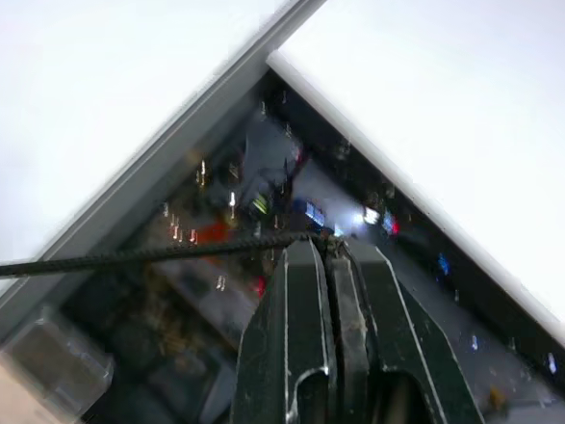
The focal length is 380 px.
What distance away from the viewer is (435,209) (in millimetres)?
806

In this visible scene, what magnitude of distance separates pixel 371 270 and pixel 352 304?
0.034 ft

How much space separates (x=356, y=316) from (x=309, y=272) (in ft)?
0.05

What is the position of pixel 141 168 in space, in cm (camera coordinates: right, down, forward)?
(-26.1, -8.1, 70.6)

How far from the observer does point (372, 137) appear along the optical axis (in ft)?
2.63

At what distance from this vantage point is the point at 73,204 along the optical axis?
0.68 metres

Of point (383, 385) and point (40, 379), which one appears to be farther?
point (40, 379)

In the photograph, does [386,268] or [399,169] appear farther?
[399,169]

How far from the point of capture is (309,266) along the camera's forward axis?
80 mm

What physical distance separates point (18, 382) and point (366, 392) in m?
0.47

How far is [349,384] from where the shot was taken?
0.06 meters

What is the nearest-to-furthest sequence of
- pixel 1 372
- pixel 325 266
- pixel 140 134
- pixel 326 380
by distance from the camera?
pixel 326 380 < pixel 325 266 < pixel 1 372 < pixel 140 134

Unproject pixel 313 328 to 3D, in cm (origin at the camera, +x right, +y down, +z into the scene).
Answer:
(0.5, 2.0, 6.5)

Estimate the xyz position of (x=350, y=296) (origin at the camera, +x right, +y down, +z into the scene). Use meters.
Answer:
(0.013, 0.016, 0.073)

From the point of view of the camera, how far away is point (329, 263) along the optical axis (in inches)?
3.29

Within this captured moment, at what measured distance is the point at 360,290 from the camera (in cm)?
7.4

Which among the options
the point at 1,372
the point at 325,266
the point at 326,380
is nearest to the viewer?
the point at 326,380

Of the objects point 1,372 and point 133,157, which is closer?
point 1,372

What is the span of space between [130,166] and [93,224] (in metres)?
0.12

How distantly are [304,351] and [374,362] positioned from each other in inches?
0.45

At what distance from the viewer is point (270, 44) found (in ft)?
2.58

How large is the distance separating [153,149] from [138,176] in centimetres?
5.9

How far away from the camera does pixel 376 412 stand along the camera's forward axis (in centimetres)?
6.3
